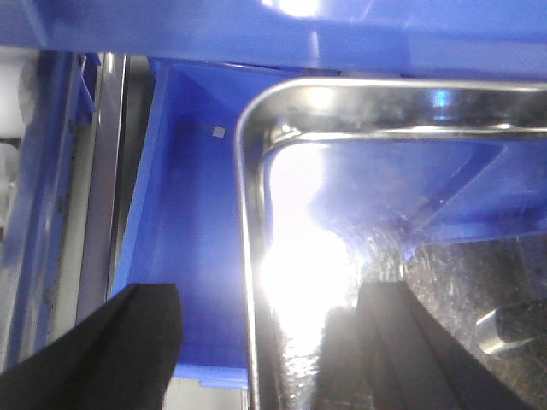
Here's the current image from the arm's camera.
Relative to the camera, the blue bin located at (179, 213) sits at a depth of 69.8 centimeters.
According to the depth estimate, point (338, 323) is 17.0 centimeters from the camera.
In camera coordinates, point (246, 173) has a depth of 16.0 centimeters.
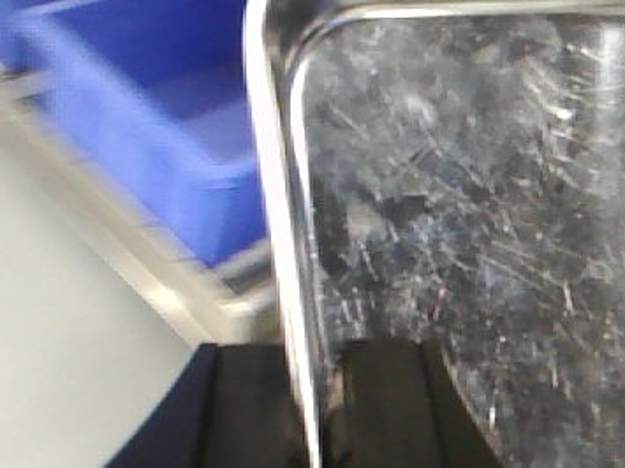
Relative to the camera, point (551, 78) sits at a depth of 19.3 centimeters.
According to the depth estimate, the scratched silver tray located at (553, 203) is 18.9 centimeters from the camera.
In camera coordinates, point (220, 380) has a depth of 11.0 centimeters.
